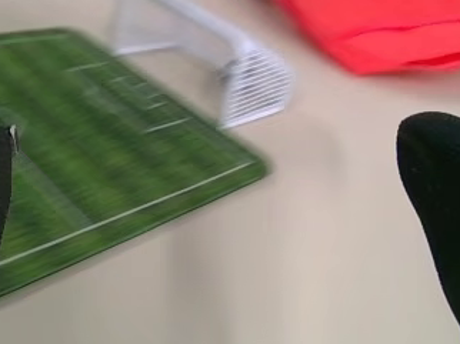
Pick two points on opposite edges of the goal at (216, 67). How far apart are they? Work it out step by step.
Real span ≈ 12.7 cm
Edge pixels: (118, 0), (279, 111)
Span in the image = sqrt((279 - 118)^2 + (111 - 0)^2) = 196 px
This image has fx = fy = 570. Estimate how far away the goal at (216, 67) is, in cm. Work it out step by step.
Distance = focal length * real span / span in the image = 570 * 12.7 / 196 = 36.9 cm
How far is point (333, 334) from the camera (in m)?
0.20
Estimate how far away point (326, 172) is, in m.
0.31
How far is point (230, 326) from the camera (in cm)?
19.8
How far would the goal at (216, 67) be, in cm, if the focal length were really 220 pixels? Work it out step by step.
Distance = focal length * real span / span in the image = 220 * 12.7 / 196 = 14.3 cm
